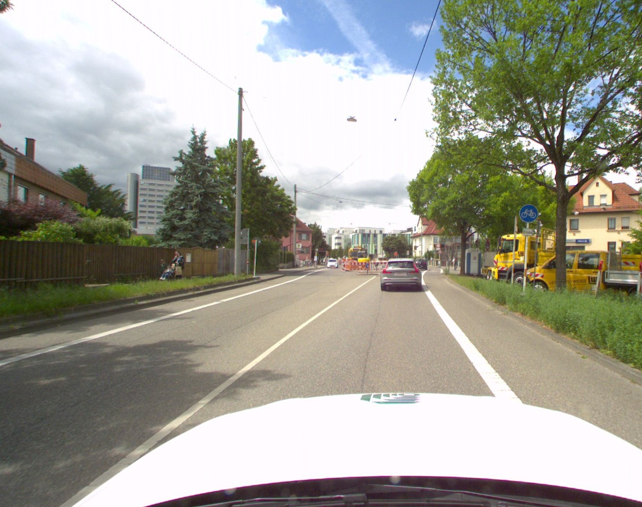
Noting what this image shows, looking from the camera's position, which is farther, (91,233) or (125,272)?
(91,233)

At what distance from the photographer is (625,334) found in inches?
168

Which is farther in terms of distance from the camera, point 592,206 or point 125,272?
point 592,206

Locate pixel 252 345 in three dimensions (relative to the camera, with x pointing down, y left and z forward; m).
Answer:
(1.60, 1.14, 6.70)

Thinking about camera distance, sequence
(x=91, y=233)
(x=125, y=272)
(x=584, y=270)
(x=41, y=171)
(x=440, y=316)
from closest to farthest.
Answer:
(x=440, y=316), (x=584, y=270), (x=125, y=272), (x=91, y=233), (x=41, y=171)

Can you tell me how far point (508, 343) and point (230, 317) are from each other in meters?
6.92

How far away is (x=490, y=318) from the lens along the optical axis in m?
8.22

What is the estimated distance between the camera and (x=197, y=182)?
28890mm

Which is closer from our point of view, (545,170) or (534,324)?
(534,324)

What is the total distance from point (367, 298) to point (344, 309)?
8.66 feet

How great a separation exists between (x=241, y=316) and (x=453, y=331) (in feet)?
18.7

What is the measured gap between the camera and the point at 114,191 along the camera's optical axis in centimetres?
3816

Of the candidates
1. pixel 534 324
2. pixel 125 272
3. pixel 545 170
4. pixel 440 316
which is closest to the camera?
pixel 534 324

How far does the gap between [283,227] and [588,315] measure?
34.0 meters

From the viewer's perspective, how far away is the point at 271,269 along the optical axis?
38.7m

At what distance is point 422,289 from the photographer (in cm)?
1644

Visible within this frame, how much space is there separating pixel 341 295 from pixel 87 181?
3118 cm

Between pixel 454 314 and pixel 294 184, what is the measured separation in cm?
4702

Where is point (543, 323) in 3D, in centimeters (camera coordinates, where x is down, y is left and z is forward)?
(143, -458, 680)

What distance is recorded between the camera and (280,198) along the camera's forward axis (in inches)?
1392

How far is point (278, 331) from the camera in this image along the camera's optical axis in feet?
25.6

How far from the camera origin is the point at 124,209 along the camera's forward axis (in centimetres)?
3790

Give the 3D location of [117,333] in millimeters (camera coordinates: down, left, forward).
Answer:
(1620, 4070, 8337)
